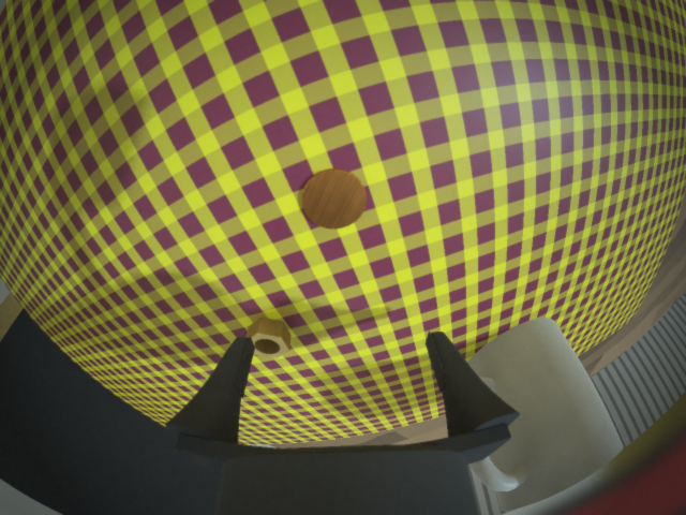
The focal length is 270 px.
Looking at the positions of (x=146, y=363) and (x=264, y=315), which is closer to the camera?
(x=264, y=315)

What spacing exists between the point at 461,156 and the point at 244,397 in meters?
0.205

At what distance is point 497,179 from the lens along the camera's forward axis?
0.290 ft

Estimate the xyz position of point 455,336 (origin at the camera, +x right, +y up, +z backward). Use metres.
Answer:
(0.065, -0.046, -0.143)

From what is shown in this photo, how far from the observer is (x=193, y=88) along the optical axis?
6.4 cm

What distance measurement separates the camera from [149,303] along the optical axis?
0.115 m

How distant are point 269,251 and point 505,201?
0.319 feet

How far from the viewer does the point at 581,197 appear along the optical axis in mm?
93

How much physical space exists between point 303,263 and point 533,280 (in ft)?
0.401

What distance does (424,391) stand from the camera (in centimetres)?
18.3

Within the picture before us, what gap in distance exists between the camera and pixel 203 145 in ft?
0.248

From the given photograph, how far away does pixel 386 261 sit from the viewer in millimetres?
108

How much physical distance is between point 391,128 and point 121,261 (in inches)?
5.18

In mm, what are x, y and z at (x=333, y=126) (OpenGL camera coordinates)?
(-3, 41, -76)

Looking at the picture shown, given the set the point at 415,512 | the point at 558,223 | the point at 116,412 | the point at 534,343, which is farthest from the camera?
the point at 116,412

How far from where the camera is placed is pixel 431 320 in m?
0.132

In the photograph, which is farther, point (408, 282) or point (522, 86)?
point (408, 282)
